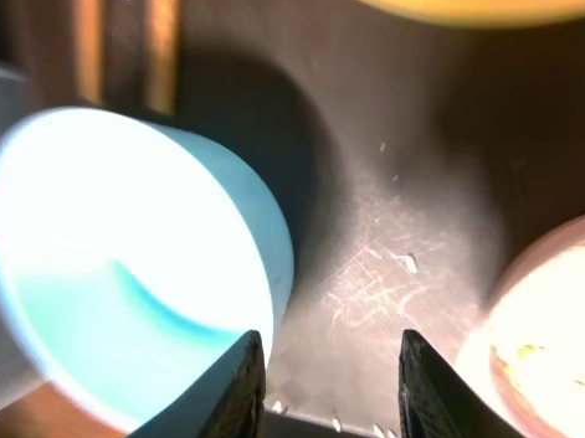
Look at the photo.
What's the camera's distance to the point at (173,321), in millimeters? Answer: 195 mm
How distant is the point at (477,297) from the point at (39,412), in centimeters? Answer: 28.2 cm
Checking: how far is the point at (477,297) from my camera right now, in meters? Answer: 0.140 m
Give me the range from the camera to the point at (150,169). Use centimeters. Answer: 17.2 cm
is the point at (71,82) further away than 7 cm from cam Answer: yes
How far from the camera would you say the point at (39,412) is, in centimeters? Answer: 27.2 cm
